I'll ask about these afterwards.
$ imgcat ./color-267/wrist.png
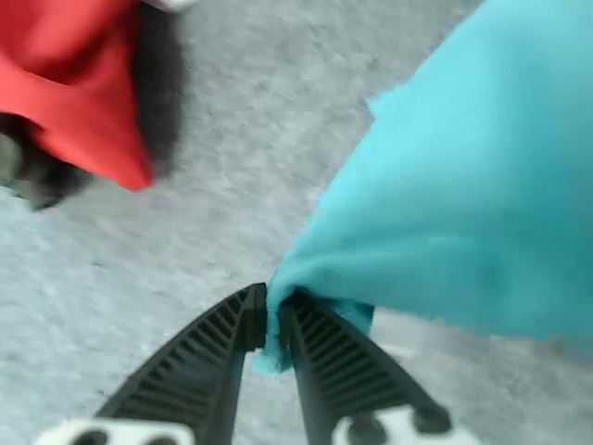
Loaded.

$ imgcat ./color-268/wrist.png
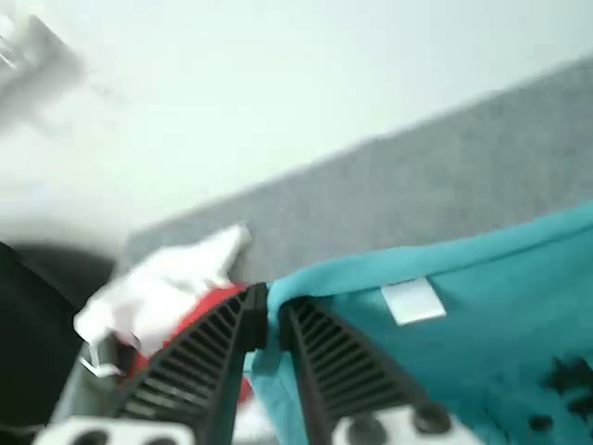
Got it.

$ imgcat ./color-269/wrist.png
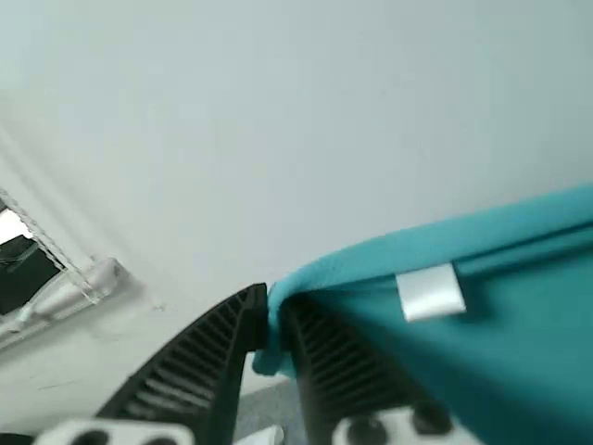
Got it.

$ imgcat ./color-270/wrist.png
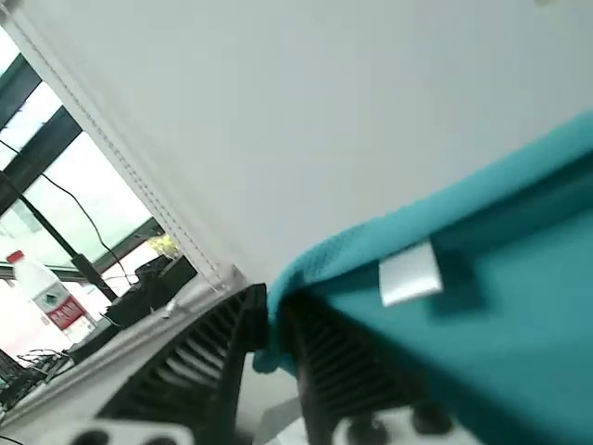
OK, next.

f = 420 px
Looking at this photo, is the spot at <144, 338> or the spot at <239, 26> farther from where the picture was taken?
the spot at <144, 338>
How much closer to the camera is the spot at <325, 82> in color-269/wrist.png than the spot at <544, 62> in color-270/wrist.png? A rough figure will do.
9 cm
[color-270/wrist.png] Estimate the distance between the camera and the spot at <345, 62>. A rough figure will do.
56 cm
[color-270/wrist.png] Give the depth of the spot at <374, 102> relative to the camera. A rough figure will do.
56 cm
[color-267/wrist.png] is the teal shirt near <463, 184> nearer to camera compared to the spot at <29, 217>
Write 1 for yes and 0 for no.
1
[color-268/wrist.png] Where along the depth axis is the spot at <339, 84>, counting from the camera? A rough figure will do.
43 cm
